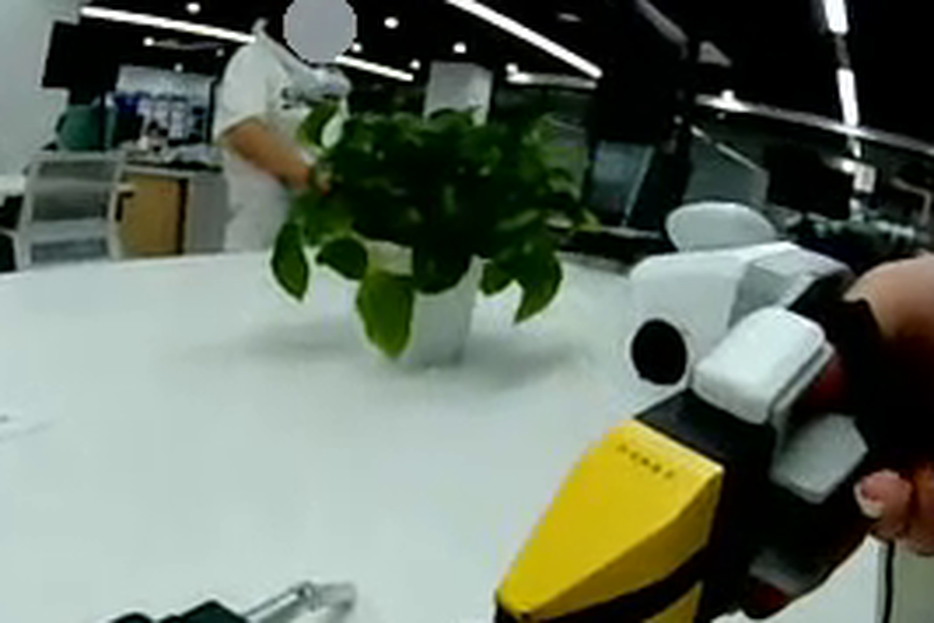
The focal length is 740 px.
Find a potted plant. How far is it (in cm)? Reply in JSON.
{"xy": [449, 204], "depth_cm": 70.7}
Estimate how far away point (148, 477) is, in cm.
46.6
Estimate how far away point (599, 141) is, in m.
2.07
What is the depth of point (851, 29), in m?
4.14
